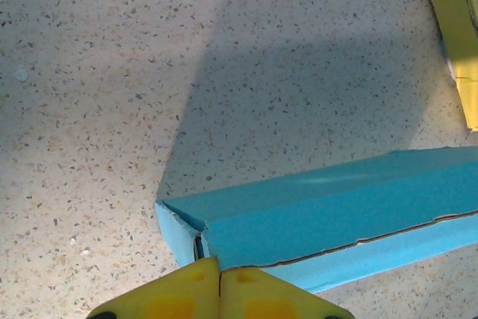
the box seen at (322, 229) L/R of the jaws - right
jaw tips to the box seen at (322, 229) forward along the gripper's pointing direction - 2.2 centimeters
